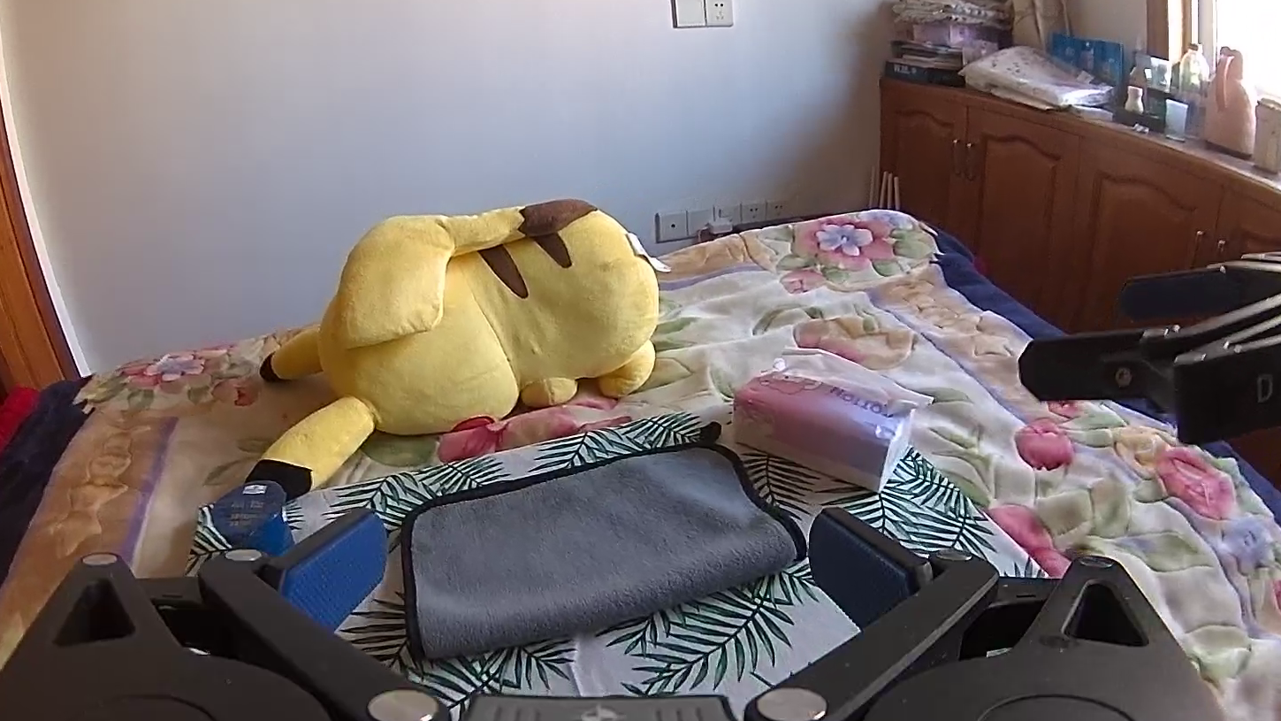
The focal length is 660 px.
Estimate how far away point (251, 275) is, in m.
1.592
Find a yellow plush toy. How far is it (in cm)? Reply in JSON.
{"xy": [451, 321], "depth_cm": 67.3}
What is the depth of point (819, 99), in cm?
175.4
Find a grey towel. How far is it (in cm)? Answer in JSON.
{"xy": [588, 549], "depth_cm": 49.7}
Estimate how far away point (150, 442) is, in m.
0.663
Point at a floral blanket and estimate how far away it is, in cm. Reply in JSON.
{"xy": [1064, 481], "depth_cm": 53.2}
